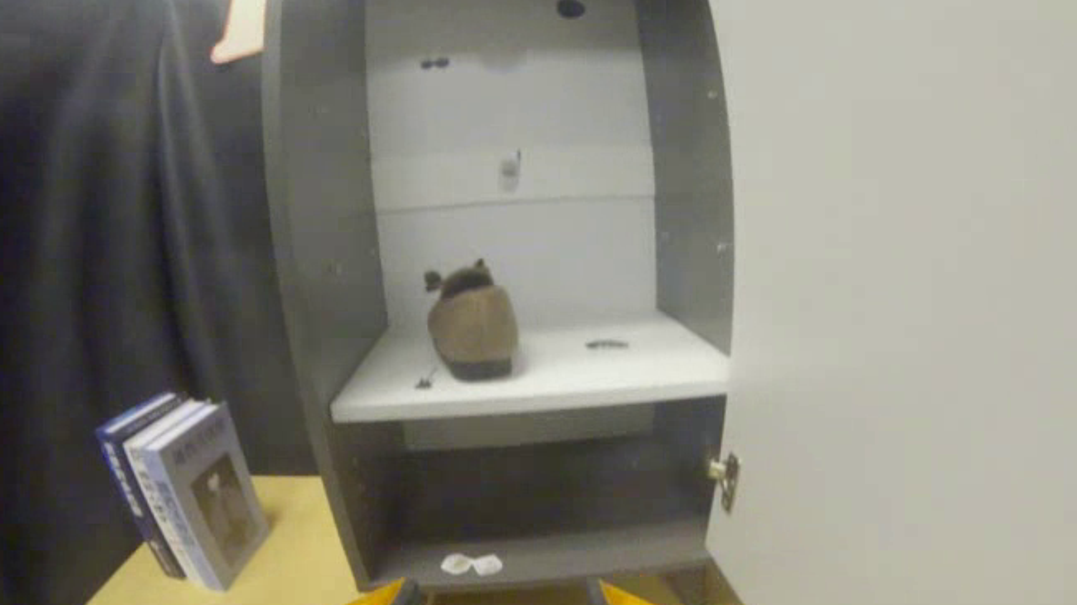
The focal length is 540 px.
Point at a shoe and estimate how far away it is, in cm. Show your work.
Pixel: (474, 332)
Edges: (429, 332), (513, 313)
Apparent span = √((513 − 429)² + (332 − 313)²) = 86 px
Real span ≈ 7.6 cm
Distance = focal length × real span / apparent span = 540 × 7.6 / 86 = 47.7 cm
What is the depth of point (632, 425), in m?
0.779
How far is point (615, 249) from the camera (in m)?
0.637
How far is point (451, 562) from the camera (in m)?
0.505
